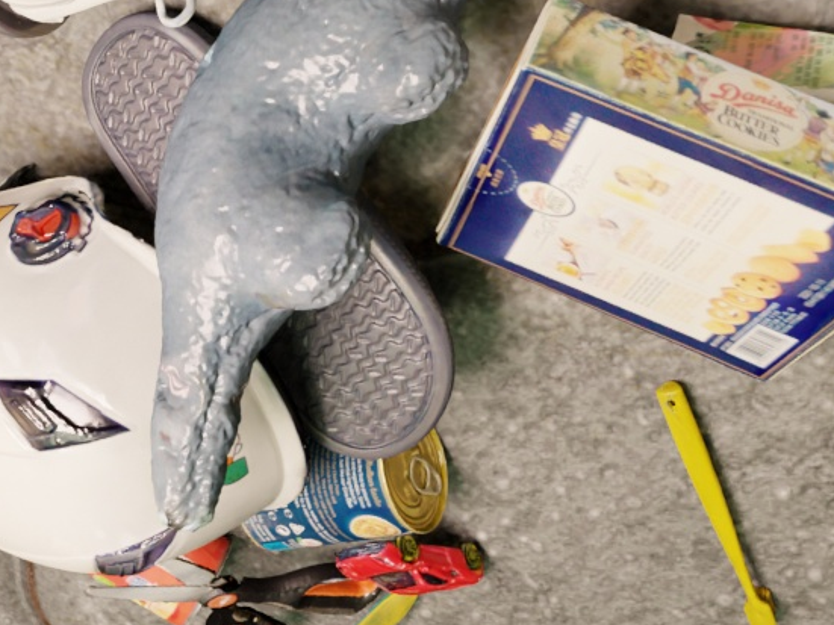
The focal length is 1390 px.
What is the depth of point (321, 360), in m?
0.70
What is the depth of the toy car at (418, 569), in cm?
86.5
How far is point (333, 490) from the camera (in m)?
0.80
